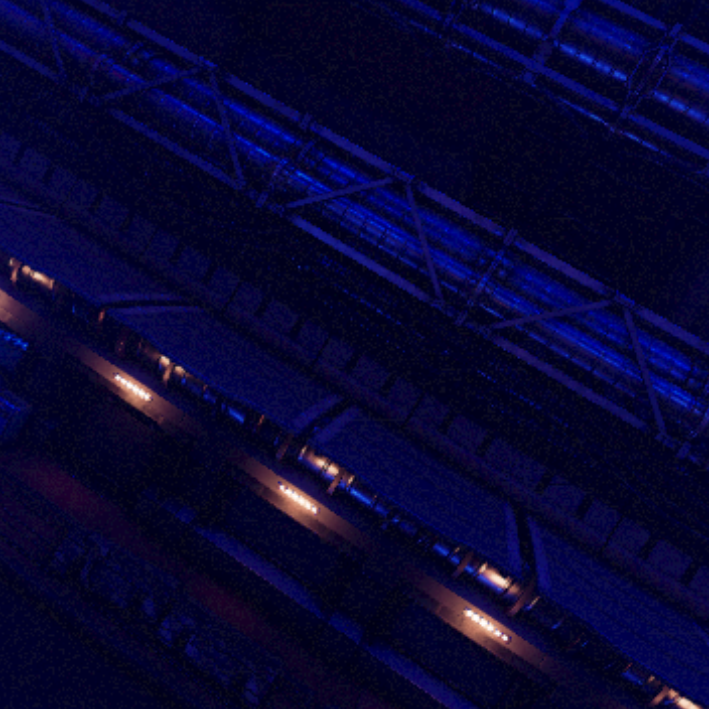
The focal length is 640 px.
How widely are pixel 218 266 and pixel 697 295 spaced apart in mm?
16117

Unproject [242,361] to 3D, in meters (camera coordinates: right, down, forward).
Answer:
(-2.22, 0.10, 12.84)

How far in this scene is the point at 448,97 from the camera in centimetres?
2582

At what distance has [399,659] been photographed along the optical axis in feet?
52.5

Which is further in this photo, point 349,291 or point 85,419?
point 85,419

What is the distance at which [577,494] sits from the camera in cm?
1453

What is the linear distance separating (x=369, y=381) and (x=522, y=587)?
585cm

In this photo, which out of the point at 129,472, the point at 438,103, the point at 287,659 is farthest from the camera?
the point at 438,103

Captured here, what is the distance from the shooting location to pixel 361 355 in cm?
1530

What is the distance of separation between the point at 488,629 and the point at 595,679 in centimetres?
265

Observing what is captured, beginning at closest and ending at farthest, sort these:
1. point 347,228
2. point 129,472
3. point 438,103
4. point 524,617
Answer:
point 347,228 → point 524,617 → point 129,472 → point 438,103

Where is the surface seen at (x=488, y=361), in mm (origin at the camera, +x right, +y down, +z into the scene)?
(3069, 114, 14774)

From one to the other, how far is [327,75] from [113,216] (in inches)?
563

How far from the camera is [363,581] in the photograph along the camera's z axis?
16.1 metres

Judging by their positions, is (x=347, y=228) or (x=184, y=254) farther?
(x=184, y=254)

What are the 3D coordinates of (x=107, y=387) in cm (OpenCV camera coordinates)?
(-629, 79, 1656)

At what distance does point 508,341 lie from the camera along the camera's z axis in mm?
13205

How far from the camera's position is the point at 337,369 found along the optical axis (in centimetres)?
1533

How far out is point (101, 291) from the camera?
12141 mm

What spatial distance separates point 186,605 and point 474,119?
21123mm

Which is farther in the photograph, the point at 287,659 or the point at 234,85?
the point at 287,659

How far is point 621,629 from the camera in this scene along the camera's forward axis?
10779mm

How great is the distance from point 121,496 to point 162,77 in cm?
1049
